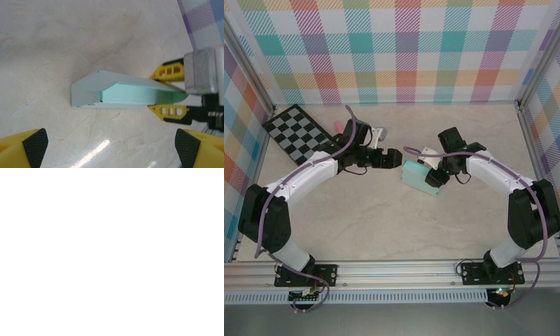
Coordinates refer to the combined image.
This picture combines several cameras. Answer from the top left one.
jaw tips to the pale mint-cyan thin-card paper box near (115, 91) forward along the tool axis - 8 cm
